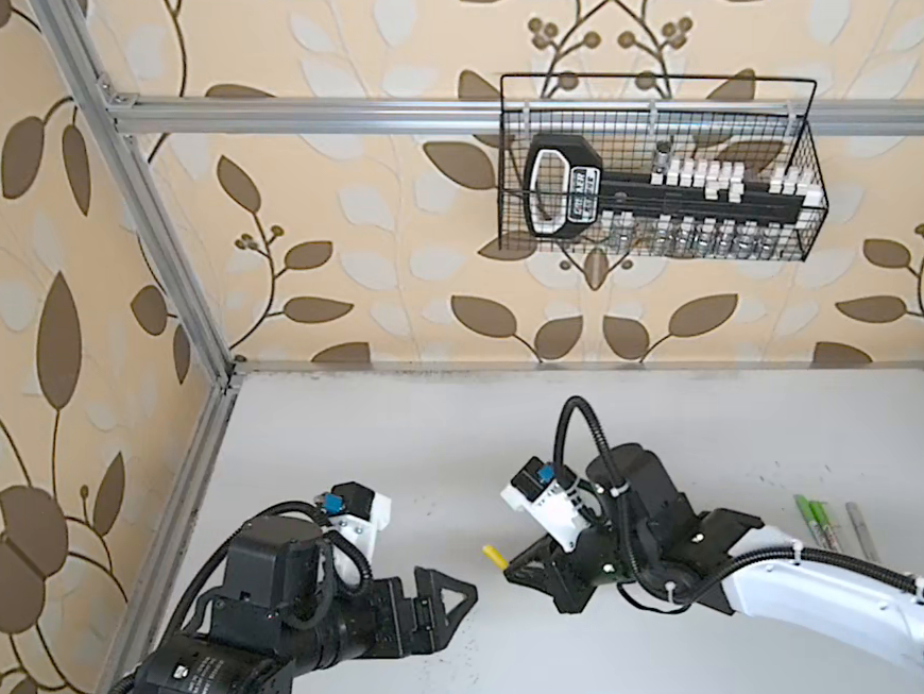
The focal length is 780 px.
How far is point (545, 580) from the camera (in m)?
0.813
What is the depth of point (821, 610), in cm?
56.7
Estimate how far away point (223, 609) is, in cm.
54.5
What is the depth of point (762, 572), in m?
0.600
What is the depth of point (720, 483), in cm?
109.8
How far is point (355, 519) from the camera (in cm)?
65.4
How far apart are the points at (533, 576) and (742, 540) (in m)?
0.259
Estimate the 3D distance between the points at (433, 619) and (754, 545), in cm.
26.5
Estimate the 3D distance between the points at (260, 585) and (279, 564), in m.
0.018
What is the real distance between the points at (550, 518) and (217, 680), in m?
0.353
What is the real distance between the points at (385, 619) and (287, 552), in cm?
11.8
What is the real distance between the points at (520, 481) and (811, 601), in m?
0.297
